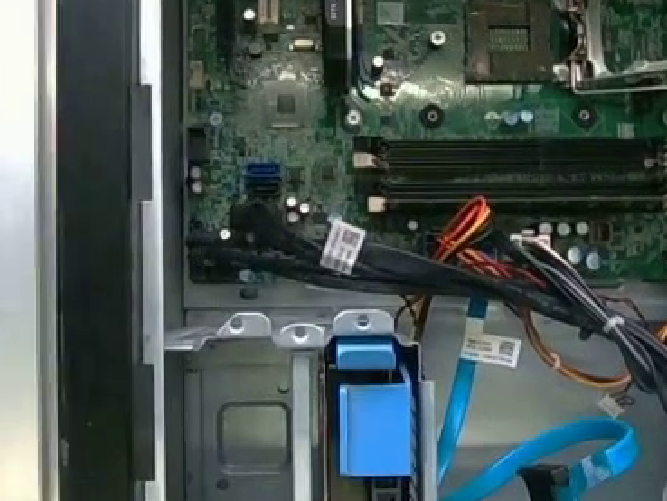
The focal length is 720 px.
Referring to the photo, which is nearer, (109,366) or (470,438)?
(109,366)

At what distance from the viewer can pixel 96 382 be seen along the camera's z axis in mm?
189

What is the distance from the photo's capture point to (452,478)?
0.36 meters

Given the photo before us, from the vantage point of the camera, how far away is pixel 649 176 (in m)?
0.35

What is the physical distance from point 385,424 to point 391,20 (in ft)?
0.74

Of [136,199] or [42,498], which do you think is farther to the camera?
[42,498]

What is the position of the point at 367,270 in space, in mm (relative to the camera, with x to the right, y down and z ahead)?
(13, 8, 281)

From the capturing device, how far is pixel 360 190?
339 mm

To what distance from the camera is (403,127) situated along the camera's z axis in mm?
357

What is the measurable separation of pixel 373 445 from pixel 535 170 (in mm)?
190

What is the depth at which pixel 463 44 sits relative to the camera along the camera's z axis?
36.0 cm

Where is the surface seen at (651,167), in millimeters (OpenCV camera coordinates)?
(155, -40, 349)

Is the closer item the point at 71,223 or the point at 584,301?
the point at 71,223

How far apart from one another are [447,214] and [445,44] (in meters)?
0.09

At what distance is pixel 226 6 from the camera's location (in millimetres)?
355

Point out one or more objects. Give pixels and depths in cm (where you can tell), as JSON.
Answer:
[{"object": "disk", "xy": [371, 425], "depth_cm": 20.8}, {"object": "loose blue flat wire", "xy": [606, 460]}, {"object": "motherboard", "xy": [485, 31], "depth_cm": 35.9}]

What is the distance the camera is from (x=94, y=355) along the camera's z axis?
190 millimetres

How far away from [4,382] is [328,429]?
22.8 centimetres
